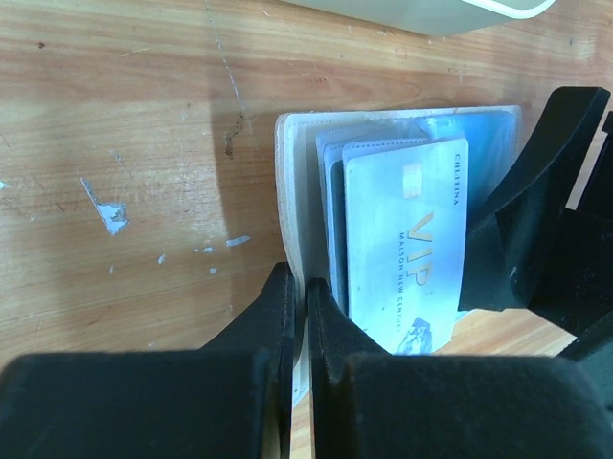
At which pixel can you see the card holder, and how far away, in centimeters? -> (292,172), 12.4 cm
